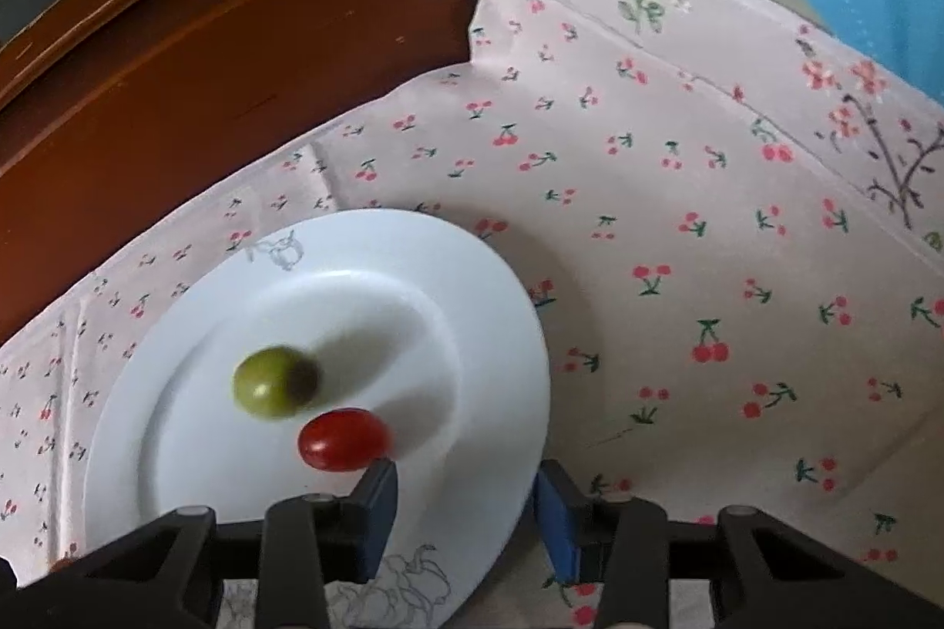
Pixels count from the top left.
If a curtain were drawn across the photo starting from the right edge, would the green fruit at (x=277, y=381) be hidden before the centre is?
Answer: No.
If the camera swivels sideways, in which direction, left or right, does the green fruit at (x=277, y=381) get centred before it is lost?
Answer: Left.
